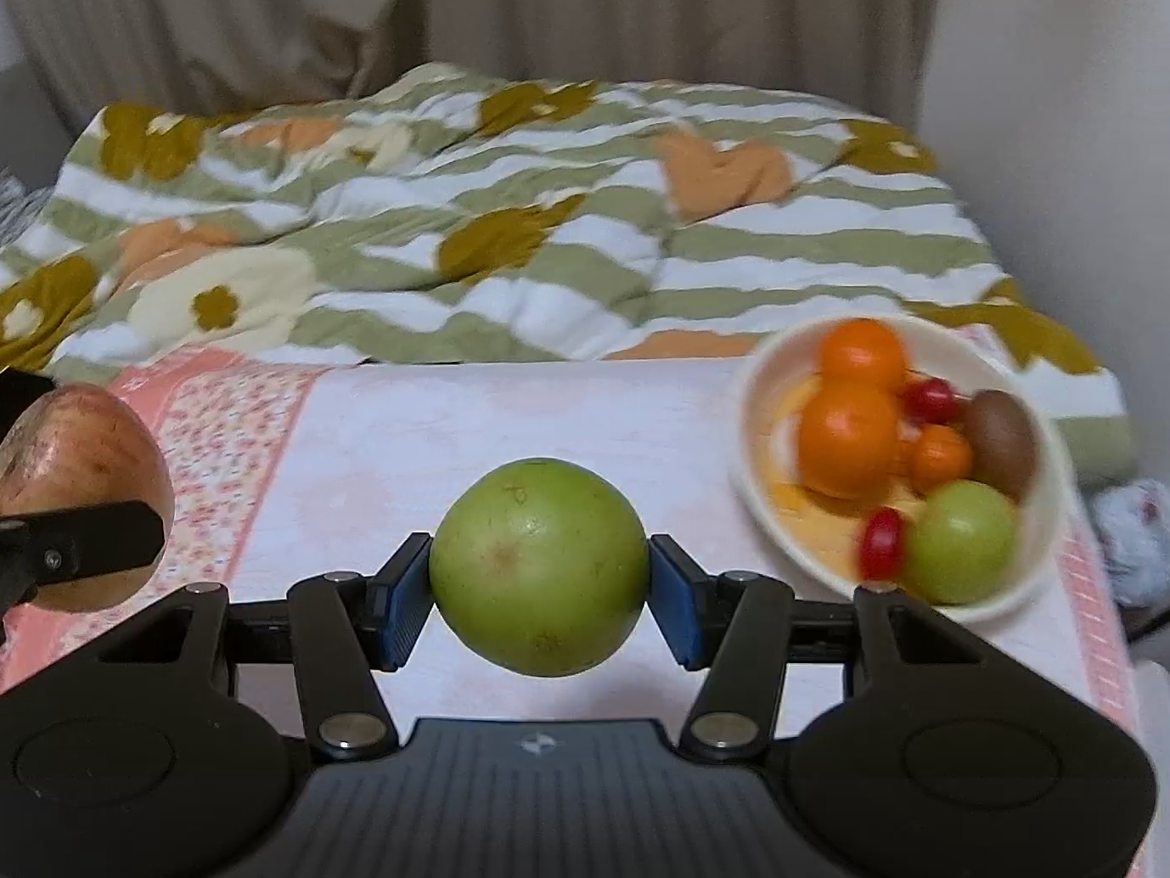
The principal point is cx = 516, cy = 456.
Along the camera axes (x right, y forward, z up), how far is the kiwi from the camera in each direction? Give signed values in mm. (240, 267, -14)
